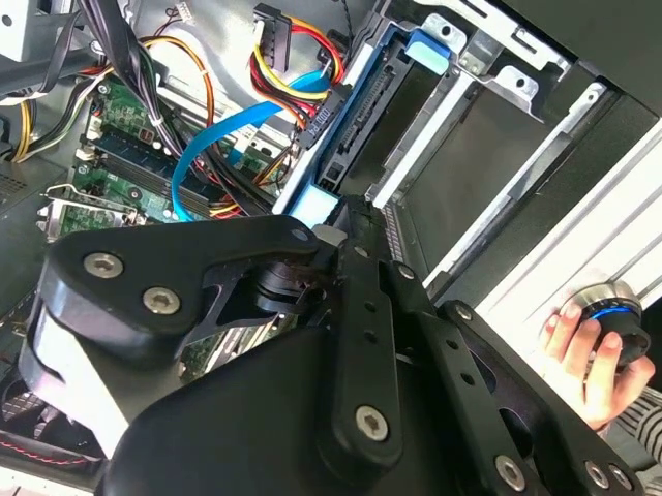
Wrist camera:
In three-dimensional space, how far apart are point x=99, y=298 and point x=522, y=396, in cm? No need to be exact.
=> about 9 cm
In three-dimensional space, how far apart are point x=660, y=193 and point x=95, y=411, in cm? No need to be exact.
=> about 44 cm
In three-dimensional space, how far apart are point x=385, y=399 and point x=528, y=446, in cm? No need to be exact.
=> about 4 cm
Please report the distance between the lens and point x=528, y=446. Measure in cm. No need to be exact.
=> about 9 cm
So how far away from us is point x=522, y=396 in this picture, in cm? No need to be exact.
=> about 10 cm
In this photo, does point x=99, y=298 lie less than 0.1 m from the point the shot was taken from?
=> yes
